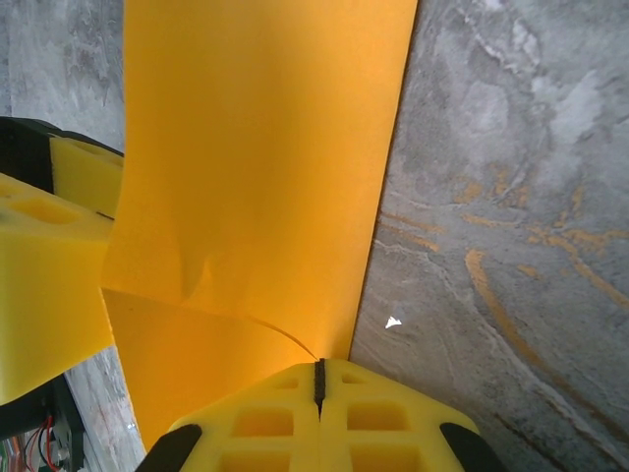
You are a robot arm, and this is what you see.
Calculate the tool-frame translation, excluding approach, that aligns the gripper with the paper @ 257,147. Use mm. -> It's 16mm to the left and 50mm up.
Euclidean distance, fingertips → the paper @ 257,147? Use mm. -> I estimate 61mm.
